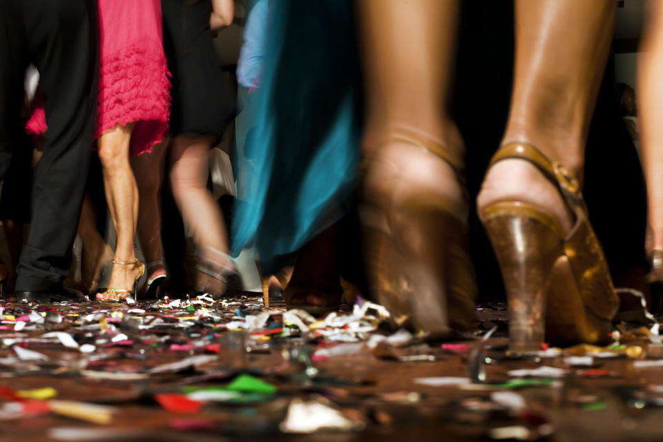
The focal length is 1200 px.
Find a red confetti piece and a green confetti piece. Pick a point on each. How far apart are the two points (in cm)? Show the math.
Red confetti piece: pixel (178, 403), depth ≈ 73.3 cm
Green confetti piece: pixel (523, 383), depth ≈ 80.1 cm
Offset across the image ≈ 22.2 cm
Depth offset = 80.1 − 73.3 = 6.8 cm
Distance = √(offset across the image² + depth offset²) = √(22.2² + 6.8²) = 23.2 cm
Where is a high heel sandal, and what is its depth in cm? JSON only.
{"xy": [550, 264], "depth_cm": 98.0}
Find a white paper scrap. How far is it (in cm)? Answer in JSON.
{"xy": [314, 418], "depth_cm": 67.9}
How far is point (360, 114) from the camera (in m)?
1.442
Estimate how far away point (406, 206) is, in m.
1.050
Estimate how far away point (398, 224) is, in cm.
105.7
